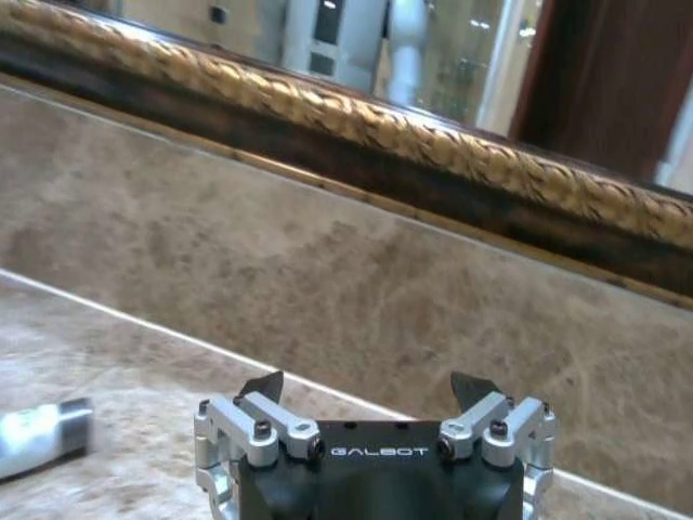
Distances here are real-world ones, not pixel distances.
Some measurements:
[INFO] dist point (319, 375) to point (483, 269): 15 cm
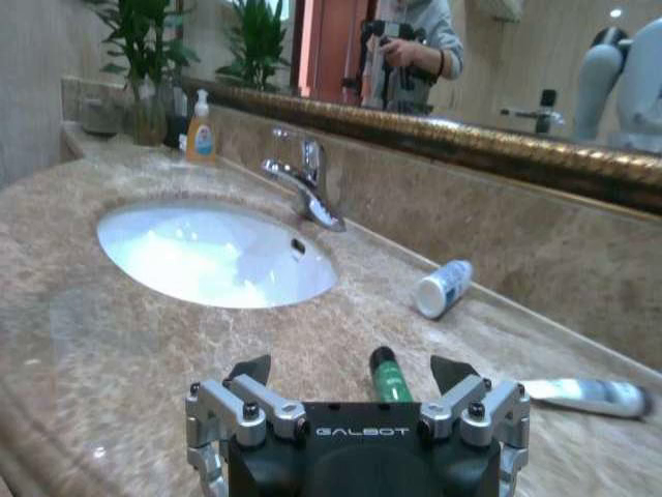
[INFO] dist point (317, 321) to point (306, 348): 4 cm
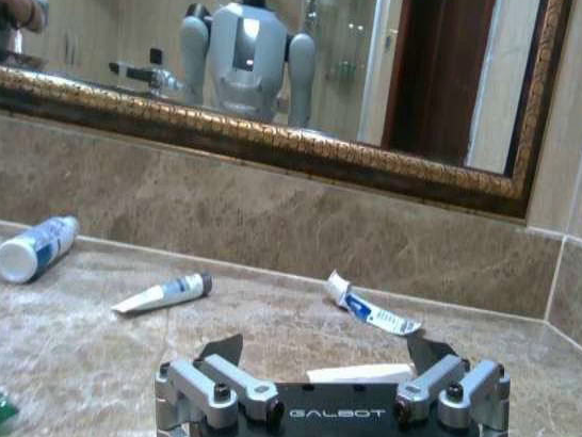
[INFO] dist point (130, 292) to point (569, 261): 67 cm
